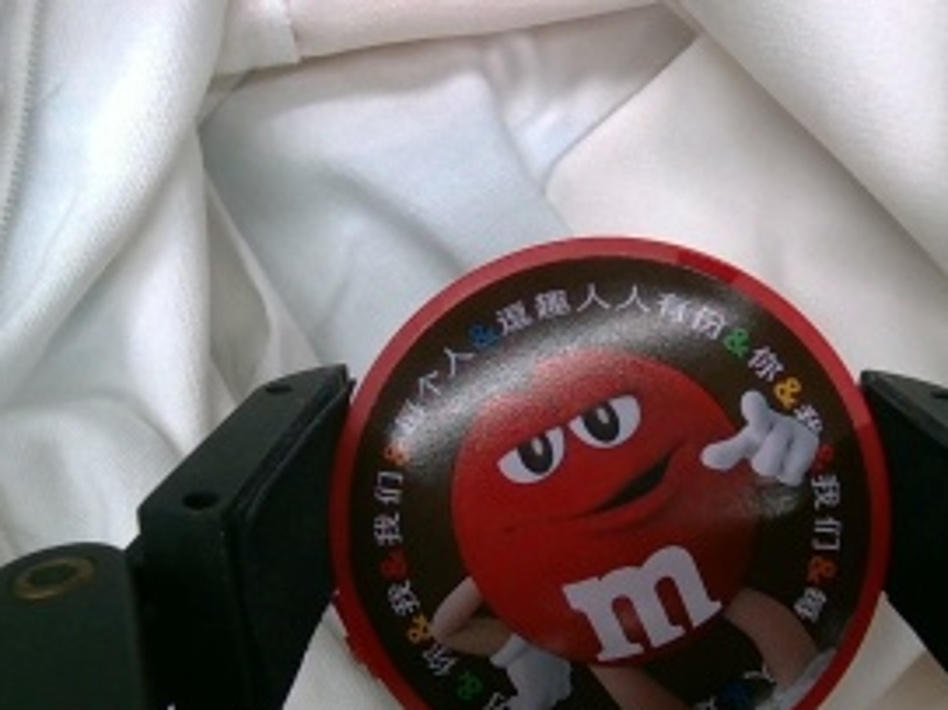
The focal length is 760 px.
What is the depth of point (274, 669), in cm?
7.1
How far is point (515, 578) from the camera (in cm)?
7.8
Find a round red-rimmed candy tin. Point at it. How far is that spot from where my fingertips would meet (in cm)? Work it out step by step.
Where the fingertips would meet: at (620, 433), depth ≈ 11.2 cm
Round red-rimmed candy tin: at (610, 491), depth ≈ 7.8 cm
Ahead = object depth - fingertip depth = 7.8 - 11.2 = -3.4 cm
Right of the fingertips ≈ -0.4 cm
Down from the fingertips ≈ 0.5 cm
Straight-line distance = sqrt(ahead^2 + right^2 + down^2) = sqrt((-3.4)^2 + (-0.4)^2 + 0.5^2) = 3.5 cm
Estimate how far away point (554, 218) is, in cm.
18.8
